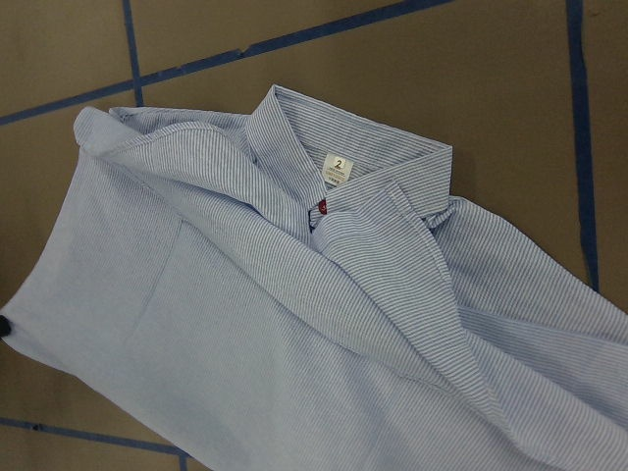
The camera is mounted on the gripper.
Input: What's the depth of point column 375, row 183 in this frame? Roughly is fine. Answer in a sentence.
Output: The z-distance from the camera to point column 375, row 183 is 14 in.
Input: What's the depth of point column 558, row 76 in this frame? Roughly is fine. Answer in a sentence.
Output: The z-distance from the camera to point column 558, row 76 is 12 in.
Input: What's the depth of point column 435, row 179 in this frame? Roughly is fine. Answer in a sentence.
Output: The z-distance from the camera to point column 435, row 179 is 13 in.
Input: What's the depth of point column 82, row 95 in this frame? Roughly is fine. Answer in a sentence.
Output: The z-distance from the camera to point column 82, row 95 is 19 in.
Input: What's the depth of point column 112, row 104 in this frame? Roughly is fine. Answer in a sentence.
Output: The z-distance from the camera to point column 112, row 104 is 19 in.
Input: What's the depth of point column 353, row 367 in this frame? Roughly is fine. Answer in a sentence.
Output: The z-distance from the camera to point column 353, row 367 is 14 in.
